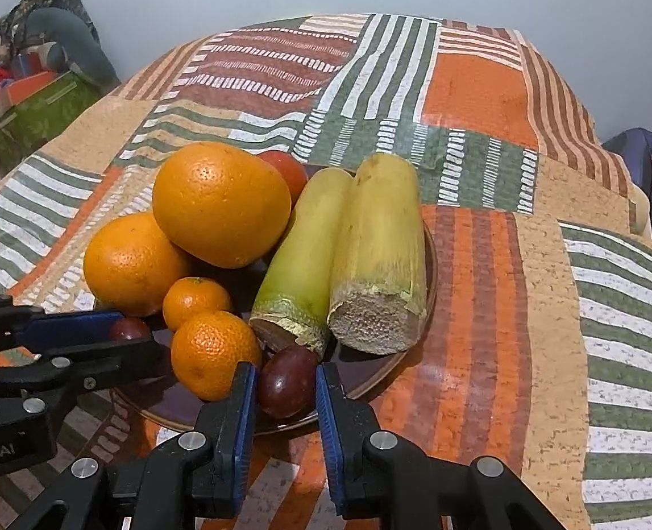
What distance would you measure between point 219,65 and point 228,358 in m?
0.379

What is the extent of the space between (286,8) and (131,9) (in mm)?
641

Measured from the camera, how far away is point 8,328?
0.348 ft

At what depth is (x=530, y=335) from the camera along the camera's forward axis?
0.148 m

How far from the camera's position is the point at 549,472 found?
10.5 centimetres

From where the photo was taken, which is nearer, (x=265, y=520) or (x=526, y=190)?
(x=265, y=520)

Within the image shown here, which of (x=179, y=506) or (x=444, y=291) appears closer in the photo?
(x=179, y=506)

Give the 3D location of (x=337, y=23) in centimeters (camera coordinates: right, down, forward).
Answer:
(2.8, -35.2, 42.4)

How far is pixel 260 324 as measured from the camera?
0.135m

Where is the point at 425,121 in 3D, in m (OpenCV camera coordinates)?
(0.095, -0.133, 0.299)

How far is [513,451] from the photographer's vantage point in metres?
0.114

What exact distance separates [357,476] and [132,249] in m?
0.149

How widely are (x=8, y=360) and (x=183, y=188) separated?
18.3 cm

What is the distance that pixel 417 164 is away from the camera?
0.936 ft

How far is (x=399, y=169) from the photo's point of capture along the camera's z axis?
6.80 inches

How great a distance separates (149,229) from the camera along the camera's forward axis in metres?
0.164

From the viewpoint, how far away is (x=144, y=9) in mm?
970

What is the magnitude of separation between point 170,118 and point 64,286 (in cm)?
21.8

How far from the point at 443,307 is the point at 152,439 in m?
0.149

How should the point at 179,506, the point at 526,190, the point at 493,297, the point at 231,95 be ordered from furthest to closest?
the point at 231,95 > the point at 526,190 > the point at 493,297 > the point at 179,506

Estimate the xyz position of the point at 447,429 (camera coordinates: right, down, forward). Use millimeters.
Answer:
(50, 64, 124)

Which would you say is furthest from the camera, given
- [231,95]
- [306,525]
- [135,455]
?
[231,95]

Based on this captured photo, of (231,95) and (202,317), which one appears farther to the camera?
(231,95)
